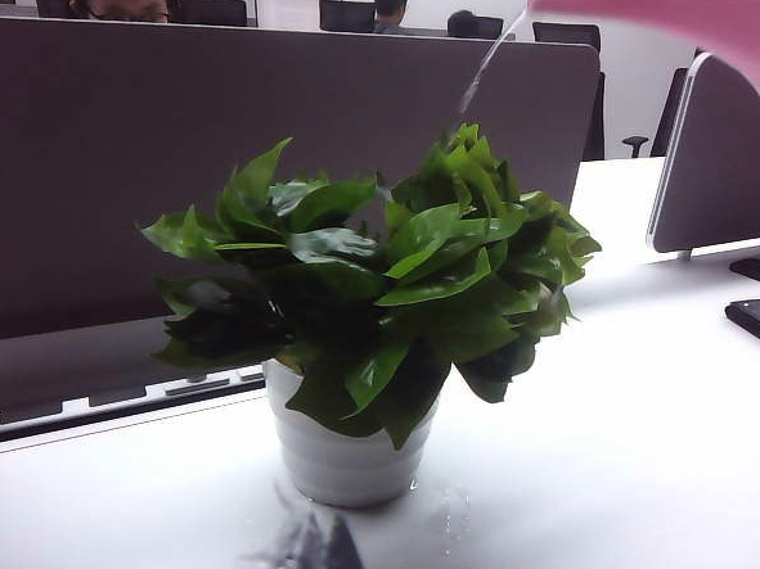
Of the leafy potted plant located at column 363, row 315 and the white pot located at column 346, row 472, the one with less distance to the fingertips is the leafy potted plant.
